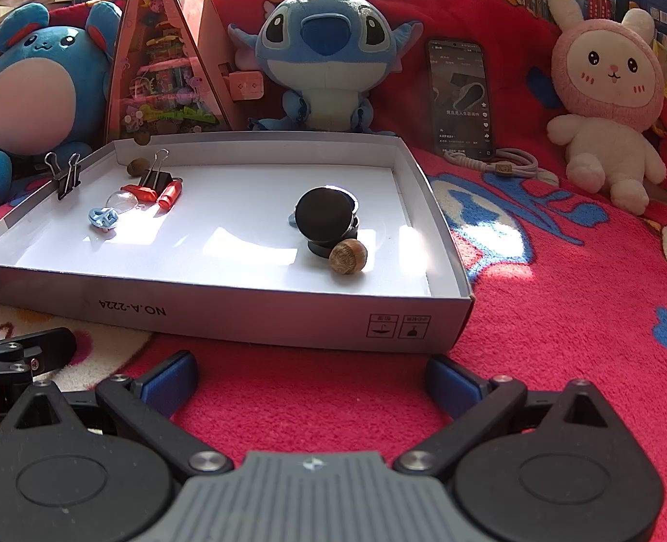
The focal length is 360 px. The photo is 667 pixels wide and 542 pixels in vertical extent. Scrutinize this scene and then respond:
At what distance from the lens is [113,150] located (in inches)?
12.42

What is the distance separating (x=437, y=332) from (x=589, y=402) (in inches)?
3.26

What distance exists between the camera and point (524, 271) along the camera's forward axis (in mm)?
213

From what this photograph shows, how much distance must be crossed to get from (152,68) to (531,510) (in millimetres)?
452

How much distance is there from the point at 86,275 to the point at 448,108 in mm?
409

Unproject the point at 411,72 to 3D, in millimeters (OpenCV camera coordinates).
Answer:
(99, -246, 393)

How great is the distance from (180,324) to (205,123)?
283mm

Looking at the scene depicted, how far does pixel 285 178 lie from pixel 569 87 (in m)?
0.37

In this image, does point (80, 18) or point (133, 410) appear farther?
point (80, 18)

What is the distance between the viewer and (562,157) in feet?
1.25

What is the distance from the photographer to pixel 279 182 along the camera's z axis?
11.68 inches

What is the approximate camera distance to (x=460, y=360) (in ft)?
0.52

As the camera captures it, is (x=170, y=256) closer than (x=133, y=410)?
No

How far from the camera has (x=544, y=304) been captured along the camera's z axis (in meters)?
0.19

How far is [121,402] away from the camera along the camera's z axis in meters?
0.07

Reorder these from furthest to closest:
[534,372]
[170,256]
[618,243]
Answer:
[618,243] → [170,256] → [534,372]

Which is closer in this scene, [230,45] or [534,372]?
[534,372]

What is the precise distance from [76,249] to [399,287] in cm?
21.7

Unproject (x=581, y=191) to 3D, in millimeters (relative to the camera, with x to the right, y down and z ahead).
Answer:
(289, -92, 338)

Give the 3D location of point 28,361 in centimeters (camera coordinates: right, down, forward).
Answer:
(-12.3, 3.7, 10.4)

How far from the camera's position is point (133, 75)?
32.1cm

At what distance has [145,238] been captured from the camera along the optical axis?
221 millimetres

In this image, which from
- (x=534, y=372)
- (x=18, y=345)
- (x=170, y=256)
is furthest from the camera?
(x=170, y=256)
